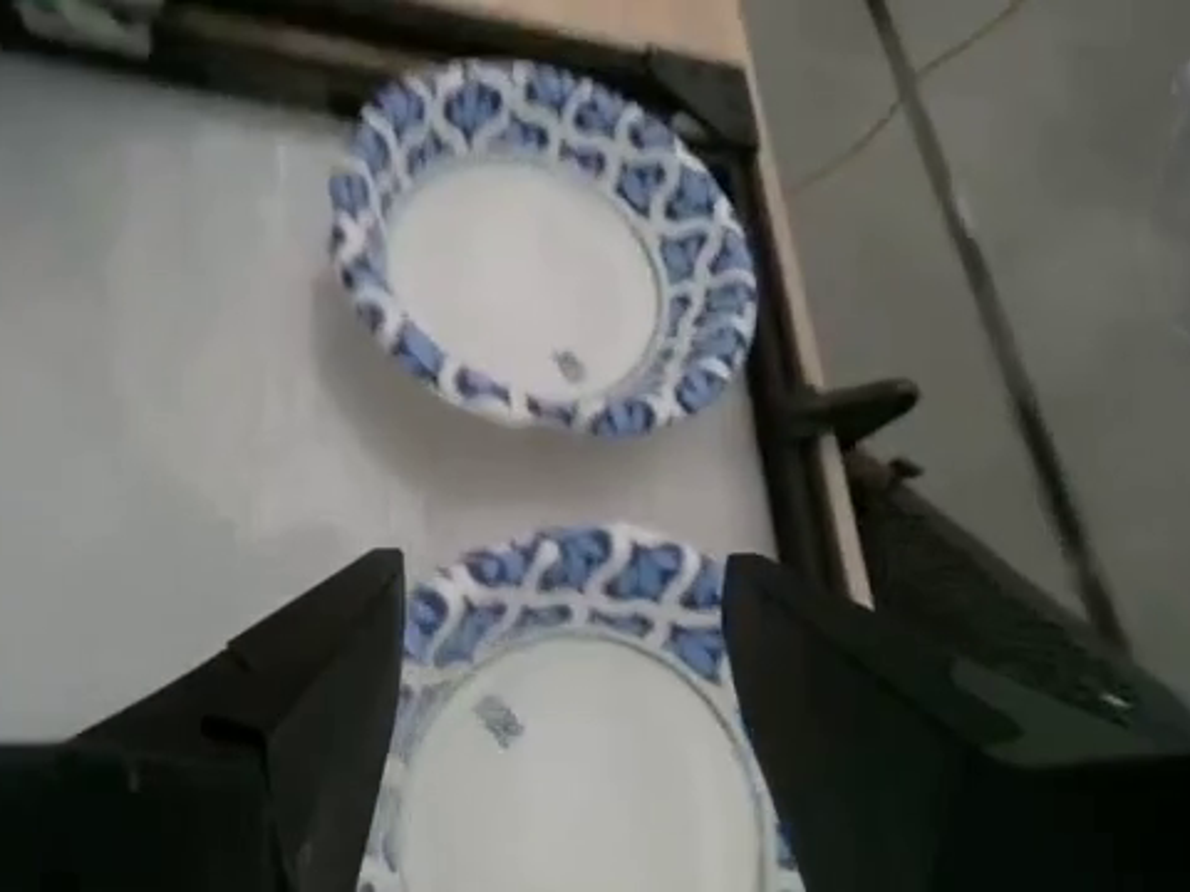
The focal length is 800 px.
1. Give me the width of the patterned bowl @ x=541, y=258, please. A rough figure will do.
18 cm
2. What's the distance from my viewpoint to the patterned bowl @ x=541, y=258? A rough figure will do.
38 cm
